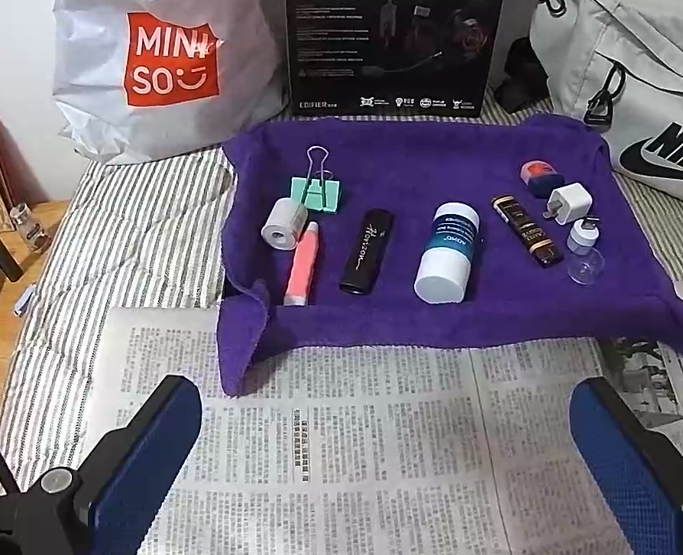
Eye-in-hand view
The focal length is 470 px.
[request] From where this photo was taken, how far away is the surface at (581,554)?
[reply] about 22.0 cm
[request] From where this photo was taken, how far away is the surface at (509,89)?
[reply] about 49.3 cm
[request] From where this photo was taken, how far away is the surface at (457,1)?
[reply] about 37.6 cm
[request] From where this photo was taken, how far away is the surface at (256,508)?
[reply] about 25.5 cm
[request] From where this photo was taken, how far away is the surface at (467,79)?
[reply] about 44.7 cm
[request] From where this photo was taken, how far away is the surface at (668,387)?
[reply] about 28.5 cm
